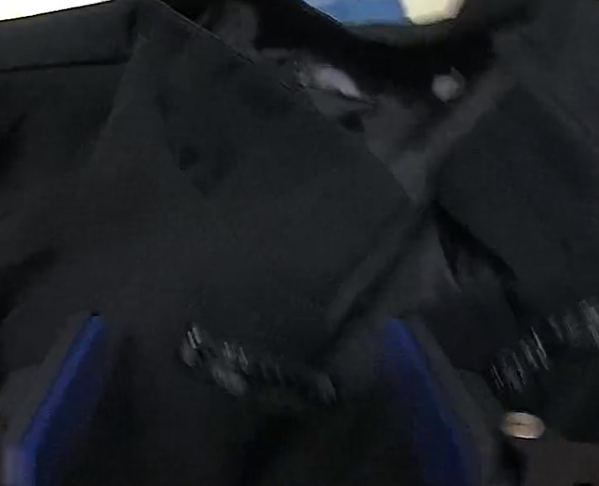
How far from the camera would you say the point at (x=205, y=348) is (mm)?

117 millimeters

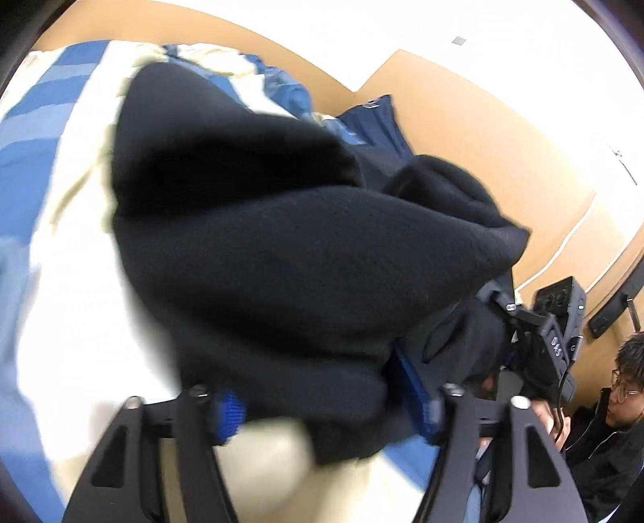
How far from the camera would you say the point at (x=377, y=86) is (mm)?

914 millimeters

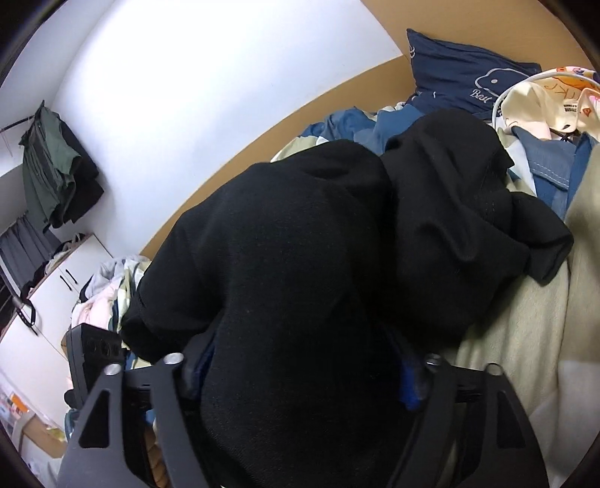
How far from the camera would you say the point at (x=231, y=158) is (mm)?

946 millimeters

